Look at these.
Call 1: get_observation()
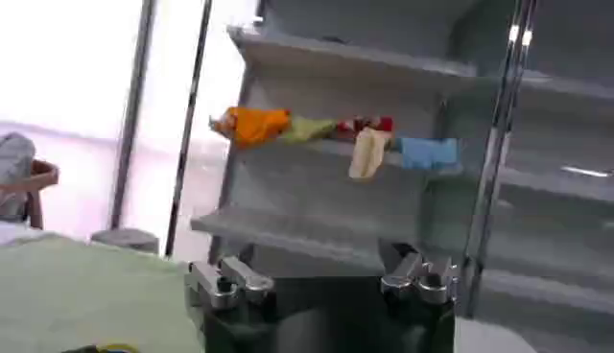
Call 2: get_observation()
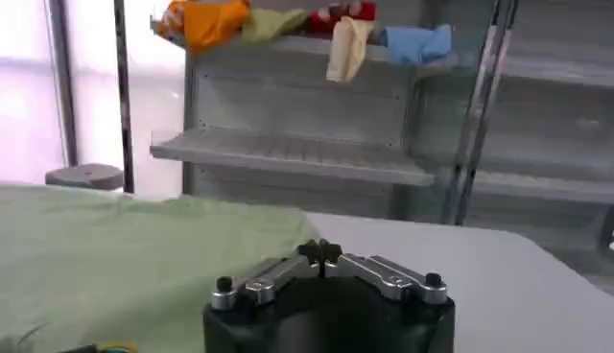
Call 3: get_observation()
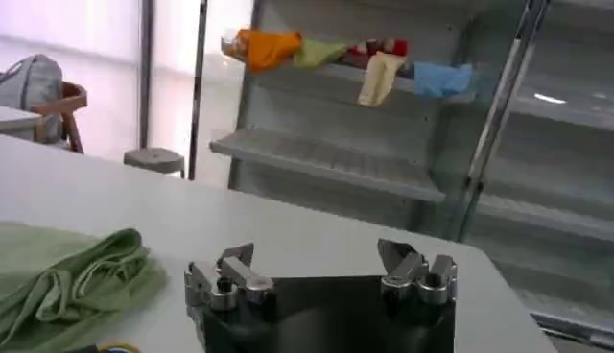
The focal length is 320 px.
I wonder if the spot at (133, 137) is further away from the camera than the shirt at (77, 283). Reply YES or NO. YES
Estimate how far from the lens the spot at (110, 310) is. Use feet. 1.0 ft
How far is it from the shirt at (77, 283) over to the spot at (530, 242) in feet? 5.5 ft
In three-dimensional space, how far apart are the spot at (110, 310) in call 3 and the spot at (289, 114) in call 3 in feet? 4.2 ft
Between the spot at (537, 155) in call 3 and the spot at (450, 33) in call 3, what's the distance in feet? 2.1 ft
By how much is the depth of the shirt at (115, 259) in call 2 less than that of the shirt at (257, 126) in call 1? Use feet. 2.6 ft
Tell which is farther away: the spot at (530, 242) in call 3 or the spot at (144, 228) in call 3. the spot at (530, 242) in call 3
